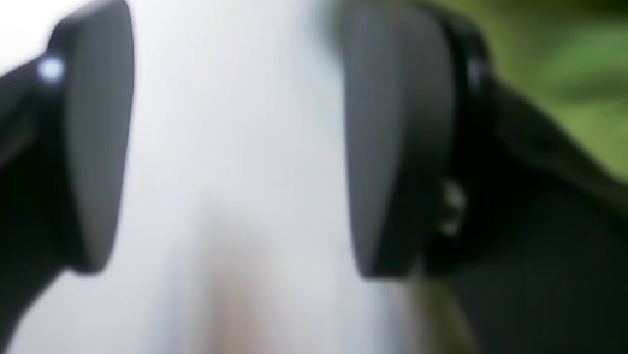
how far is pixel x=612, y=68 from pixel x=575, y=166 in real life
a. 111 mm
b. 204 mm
a.
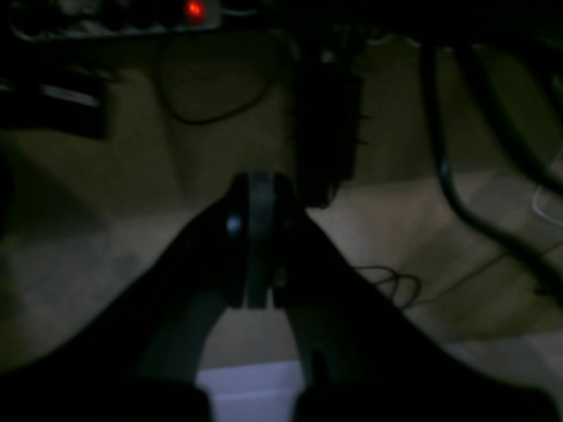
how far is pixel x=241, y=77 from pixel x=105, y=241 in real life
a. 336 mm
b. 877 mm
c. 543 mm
c.
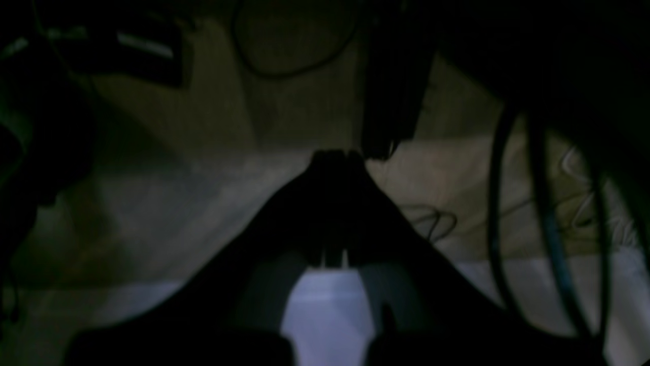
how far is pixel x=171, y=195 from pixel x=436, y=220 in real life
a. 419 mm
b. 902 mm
b.
